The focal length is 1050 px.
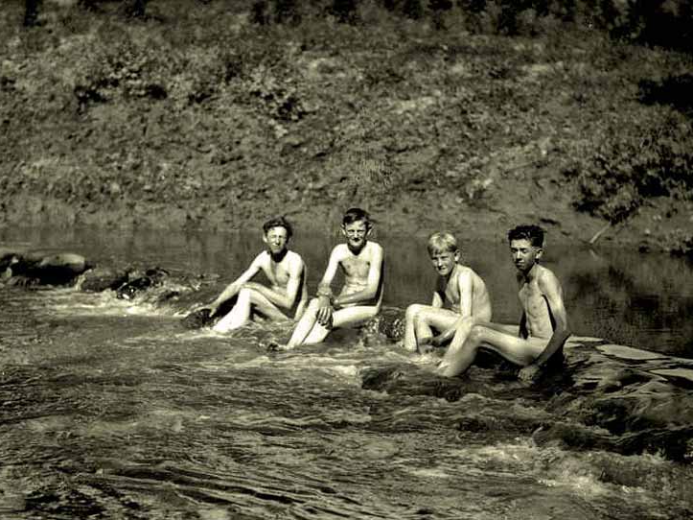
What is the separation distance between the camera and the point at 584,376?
8.56m

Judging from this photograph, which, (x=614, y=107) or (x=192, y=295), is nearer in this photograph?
(x=192, y=295)

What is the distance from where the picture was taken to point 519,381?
869 cm

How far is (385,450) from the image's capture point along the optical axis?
714 cm

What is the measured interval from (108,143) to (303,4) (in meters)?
6.81

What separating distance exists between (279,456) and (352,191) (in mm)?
15481

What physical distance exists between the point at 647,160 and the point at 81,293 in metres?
12.6

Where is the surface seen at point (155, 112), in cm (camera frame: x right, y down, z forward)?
(-450, -347, 2469)

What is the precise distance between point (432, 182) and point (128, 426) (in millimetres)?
15325

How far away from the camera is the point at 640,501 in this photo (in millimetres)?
6158

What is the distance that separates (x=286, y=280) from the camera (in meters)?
11.5

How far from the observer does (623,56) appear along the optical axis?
85.2ft

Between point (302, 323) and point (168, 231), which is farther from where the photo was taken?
point (168, 231)

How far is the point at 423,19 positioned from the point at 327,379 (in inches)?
771

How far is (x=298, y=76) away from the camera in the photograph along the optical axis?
25.0 meters

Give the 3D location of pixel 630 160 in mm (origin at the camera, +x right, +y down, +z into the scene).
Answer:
(5857, -2049, 21873)

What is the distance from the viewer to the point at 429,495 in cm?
626

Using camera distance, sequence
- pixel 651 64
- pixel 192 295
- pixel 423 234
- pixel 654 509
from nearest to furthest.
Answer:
pixel 654 509
pixel 192 295
pixel 423 234
pixel 651 64

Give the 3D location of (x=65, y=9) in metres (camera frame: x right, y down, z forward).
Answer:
(-7.44, -6.64, 27.68)

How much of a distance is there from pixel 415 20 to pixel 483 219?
27.0 ft

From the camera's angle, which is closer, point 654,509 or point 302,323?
point 654,509

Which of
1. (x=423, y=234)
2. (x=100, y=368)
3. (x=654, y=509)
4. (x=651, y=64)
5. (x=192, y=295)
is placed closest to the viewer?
(x=654, y=509)

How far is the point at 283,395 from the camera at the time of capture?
861 cm
